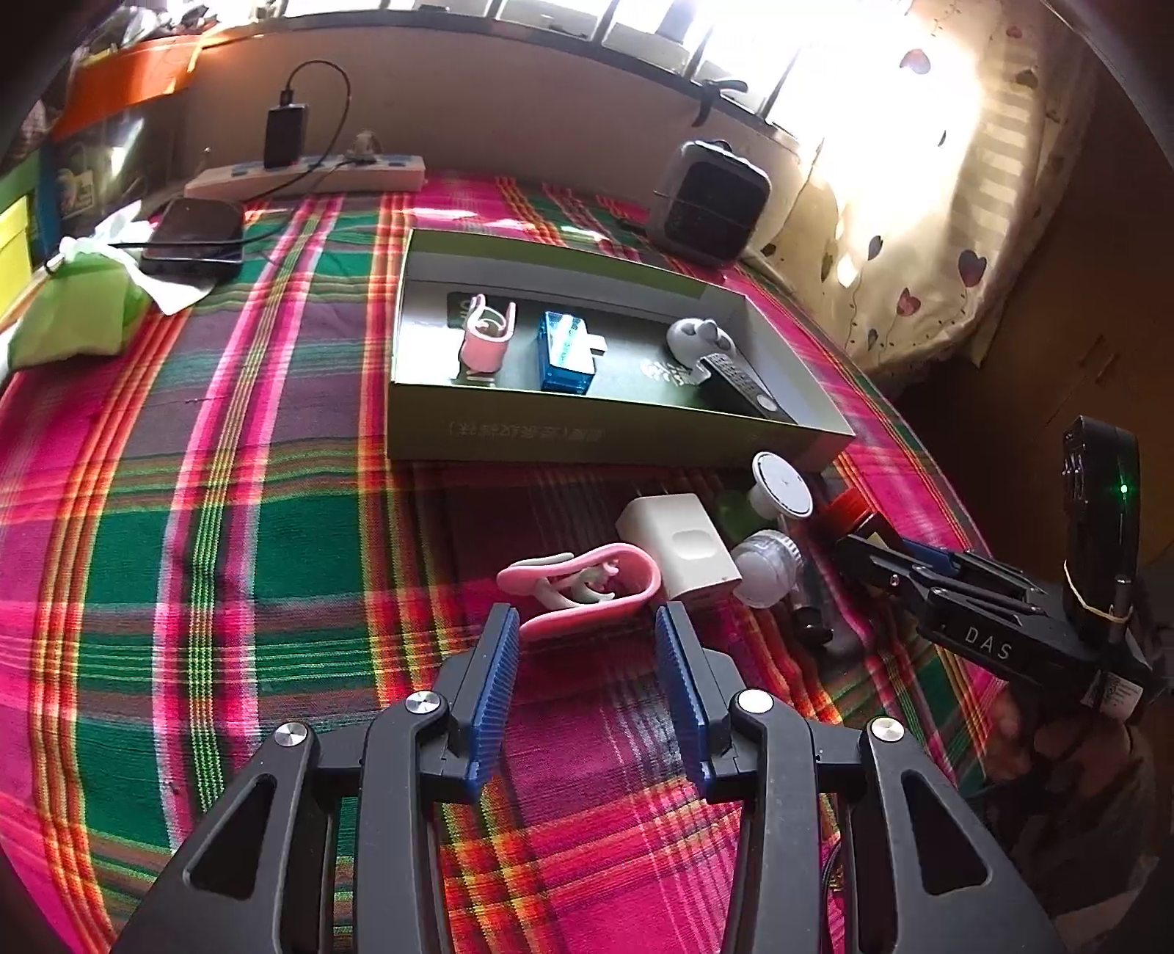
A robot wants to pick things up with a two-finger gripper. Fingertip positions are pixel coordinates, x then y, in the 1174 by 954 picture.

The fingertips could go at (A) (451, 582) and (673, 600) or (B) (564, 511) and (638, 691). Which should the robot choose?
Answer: B

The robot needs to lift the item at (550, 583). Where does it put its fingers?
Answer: [[553, 538], [594, 666]]

